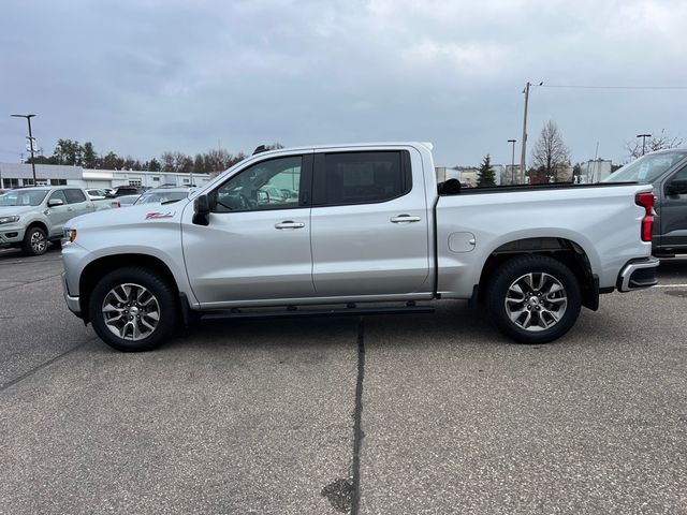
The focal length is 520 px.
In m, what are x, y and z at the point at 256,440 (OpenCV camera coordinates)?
(-0.57, 1.20, 3.40)

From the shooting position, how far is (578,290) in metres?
4.92

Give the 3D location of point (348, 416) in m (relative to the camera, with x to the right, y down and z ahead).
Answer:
(0.03, 1.12, 3.67)

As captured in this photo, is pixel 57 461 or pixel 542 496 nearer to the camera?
pixel 542 496

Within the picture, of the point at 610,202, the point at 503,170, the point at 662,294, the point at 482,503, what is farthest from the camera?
the point at 503,170

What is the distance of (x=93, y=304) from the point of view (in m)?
5.07

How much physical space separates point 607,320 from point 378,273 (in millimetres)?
2789

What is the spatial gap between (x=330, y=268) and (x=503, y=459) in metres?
2.40

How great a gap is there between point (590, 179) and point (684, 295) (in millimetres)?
20827

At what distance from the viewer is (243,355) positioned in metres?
5.03

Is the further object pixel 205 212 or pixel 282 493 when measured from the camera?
pixel 205 212

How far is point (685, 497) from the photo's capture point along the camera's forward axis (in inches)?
104

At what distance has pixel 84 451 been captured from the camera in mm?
3350

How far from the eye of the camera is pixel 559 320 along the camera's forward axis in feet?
16.3

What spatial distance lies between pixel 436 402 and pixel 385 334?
1.75m

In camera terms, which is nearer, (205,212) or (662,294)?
(205,212)

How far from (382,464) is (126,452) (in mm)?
1639

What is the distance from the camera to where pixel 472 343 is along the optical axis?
5.14 metres

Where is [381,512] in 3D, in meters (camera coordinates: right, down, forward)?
(0.19, 1.30, 2.65)

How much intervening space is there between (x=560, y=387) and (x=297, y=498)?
2.29 meters

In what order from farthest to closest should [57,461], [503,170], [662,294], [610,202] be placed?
[503,170], [662,294], [610,202], [57,461]

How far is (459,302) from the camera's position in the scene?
7.02 meters

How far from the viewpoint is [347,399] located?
3.95 metres
